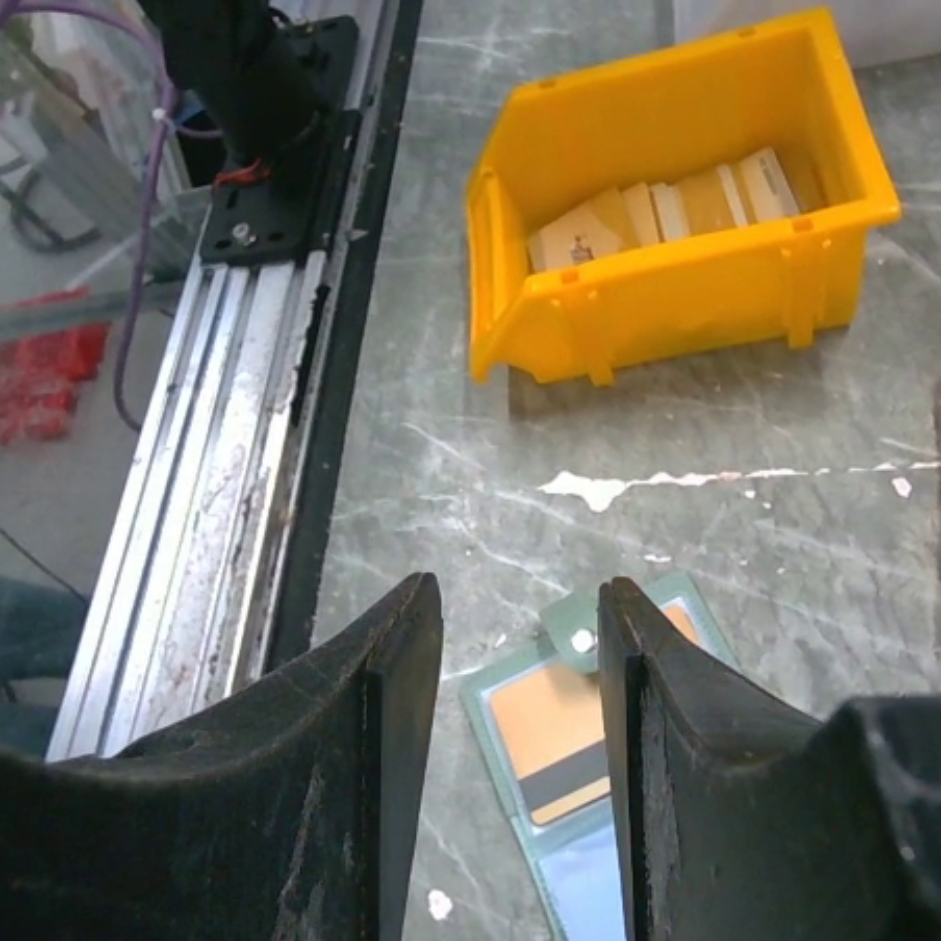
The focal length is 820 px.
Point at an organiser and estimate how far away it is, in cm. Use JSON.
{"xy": [665, 115], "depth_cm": 37.5}
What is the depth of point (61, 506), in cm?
145.5
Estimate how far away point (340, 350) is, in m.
0.441
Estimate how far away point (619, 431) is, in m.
0.373
